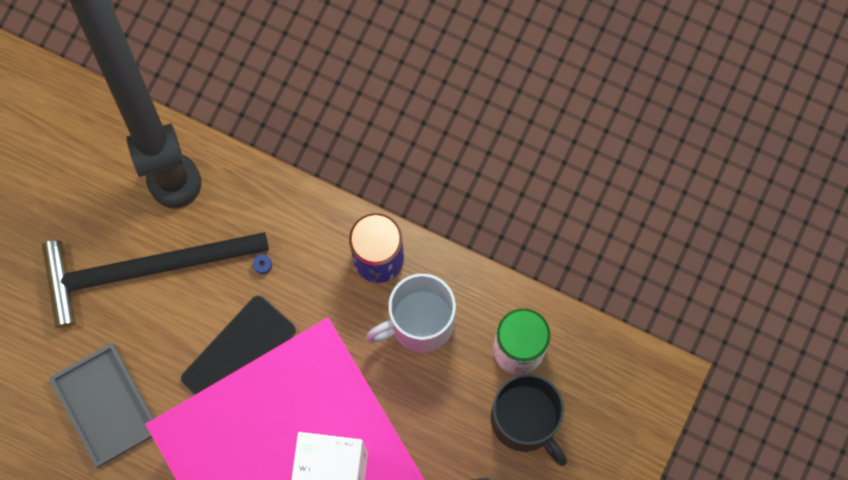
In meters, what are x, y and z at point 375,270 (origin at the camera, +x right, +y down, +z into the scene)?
(-0.061, 0.038, 2.060)

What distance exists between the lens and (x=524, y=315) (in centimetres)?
201.0

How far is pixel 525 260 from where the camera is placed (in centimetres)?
301.0

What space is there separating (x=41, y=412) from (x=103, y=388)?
0.08 metres

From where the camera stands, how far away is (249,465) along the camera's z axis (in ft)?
6.12

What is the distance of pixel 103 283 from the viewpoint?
2130 millimetres

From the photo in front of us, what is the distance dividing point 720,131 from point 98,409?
1420 millimetres

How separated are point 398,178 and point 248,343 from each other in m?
0.97

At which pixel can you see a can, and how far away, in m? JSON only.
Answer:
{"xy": [376, 247], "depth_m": 2.030}

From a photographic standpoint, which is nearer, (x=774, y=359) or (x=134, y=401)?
(x=134, y=401)

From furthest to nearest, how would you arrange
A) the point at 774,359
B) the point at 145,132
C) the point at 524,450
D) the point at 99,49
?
the point at 774,359, the point at 524,450, the point at 145,132, the point at 99,49

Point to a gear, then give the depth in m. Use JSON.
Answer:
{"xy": [262, 268], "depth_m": 2.133}

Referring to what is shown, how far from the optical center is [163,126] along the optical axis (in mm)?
2005

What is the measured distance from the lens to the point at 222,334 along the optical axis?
2123 millimetres

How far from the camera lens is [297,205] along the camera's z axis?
7.111ft

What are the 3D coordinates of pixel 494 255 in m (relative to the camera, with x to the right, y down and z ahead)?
(0.129, 0.028, 3.012)

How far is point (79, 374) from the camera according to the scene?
6.948 ft

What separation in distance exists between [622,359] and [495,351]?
6.75 inches
